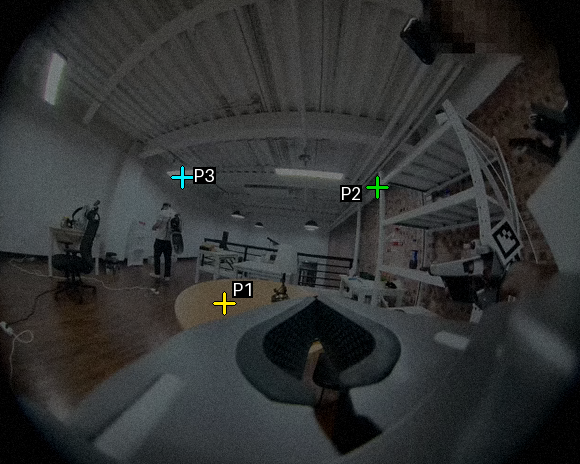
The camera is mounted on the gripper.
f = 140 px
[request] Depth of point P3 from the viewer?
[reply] Around 3.89 m.
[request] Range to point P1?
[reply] Point P1 sits about 0.74 m away.
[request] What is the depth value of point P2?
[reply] I'd estimate 2.78 m.
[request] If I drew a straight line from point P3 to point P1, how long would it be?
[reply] 5.01 m
